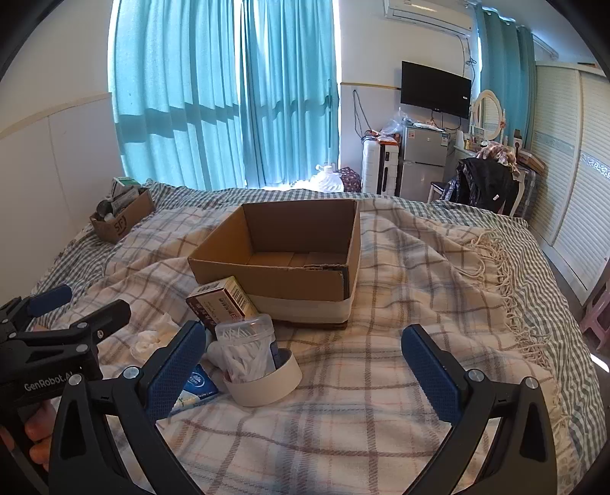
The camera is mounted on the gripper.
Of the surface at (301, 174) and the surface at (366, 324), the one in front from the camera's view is the surface at (366, 324).
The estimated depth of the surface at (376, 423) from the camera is 13.9cm.
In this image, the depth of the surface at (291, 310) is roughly 28.7cm.
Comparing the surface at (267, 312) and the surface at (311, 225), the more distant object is the surface at (311, 225).
